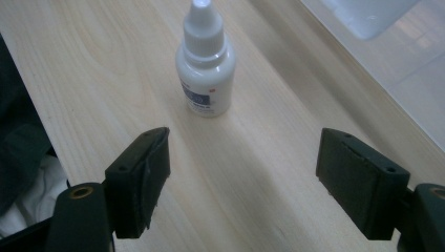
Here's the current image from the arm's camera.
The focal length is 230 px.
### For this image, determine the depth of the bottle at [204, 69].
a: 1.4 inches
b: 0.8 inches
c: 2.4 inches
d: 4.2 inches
d

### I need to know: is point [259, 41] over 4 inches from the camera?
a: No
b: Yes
b

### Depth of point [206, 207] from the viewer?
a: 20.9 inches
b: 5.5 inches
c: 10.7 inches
b

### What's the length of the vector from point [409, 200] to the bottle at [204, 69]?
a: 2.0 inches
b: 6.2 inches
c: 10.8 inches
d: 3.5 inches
d

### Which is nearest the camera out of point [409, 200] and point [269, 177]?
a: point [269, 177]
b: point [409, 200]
b

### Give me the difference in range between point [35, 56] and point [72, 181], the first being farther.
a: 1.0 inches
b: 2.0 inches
a

